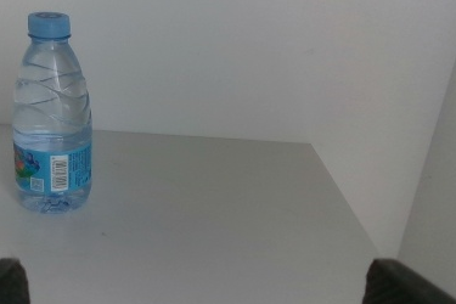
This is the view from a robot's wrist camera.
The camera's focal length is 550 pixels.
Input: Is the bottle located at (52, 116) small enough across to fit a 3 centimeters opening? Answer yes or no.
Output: No.
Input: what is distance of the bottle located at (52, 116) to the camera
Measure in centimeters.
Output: Around 46.0 centimeters.
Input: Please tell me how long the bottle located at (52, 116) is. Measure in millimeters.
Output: Around 171 millimeters.
